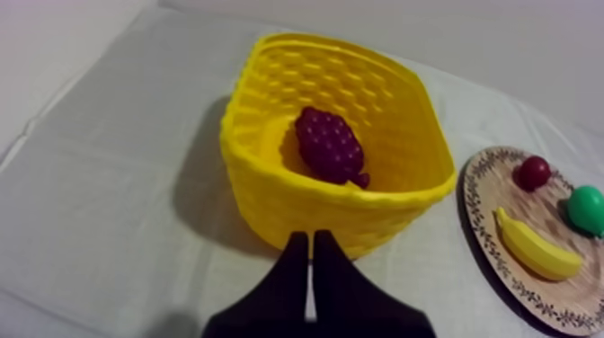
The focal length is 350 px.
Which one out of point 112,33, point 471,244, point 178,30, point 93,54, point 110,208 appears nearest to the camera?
point 110,208

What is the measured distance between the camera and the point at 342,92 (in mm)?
427

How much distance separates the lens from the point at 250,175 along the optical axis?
0.776 ft

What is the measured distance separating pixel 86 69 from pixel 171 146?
23.1cm

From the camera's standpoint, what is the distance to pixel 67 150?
0.335m

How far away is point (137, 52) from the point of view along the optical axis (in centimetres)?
49.3

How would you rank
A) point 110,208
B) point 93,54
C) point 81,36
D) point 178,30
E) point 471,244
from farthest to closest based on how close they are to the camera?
point 178,30, point 93,54, point 81,36, point 471,244, point 110,208

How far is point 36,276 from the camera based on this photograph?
0.232 m

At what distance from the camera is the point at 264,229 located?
28.9 cm

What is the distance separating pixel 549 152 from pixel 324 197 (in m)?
0.585

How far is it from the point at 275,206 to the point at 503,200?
1.158ft

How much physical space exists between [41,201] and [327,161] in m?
0.311

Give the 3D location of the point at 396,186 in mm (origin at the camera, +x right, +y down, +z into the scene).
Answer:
(98, 15, 352)

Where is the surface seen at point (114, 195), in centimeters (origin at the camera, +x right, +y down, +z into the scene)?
(-18.8, 2.4, 31.3)

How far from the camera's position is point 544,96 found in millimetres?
657

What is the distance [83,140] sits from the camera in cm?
35.0

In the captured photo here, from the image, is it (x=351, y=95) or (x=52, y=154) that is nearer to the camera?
(x=52, y=154)

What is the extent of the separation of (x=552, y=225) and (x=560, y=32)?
443 millimetres

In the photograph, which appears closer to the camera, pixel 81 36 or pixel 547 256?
pixel 547 256

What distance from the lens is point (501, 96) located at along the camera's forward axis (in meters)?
0.662

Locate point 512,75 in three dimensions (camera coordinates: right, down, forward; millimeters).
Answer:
(464, -211, 642)

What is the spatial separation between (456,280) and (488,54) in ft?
1.706

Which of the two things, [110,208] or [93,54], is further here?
[93,54]
